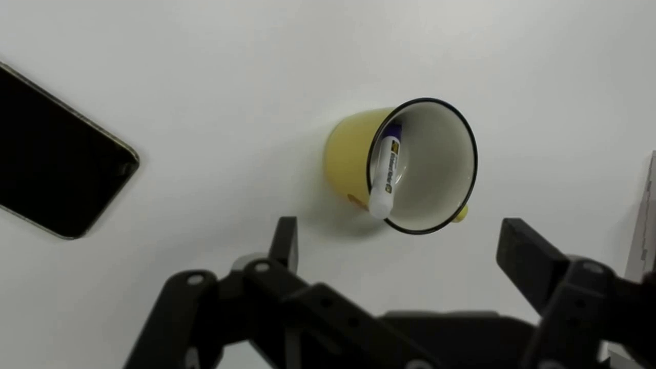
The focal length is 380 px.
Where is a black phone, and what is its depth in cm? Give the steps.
Location: (69, 165)
Opposite edges: (6, 209), (72, 109)
Span in pixels = √((72 − 6)² + (209 − 109)²) = 120 px
Real span ≈ 7.4 cm
Depth = focal length × real span / span in pixels = 380 × 7.4 / 120 = 23.4 cm
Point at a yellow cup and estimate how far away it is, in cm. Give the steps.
Location: (438, 154)
Opposite edges: (332, 187), (476, 152)
Span in pixels = √((476 − 332)² + (187 − 152)²) = 148 px
Real span ≈ 11.5 cm
Depth = focal length × real span / span in pixels = 380 × 11.5 / 148 = 29.5 cm
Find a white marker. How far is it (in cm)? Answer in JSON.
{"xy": [383, 183], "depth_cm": 23.7}
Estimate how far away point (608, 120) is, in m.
0.476
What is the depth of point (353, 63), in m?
0.322
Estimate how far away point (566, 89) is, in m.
0.435
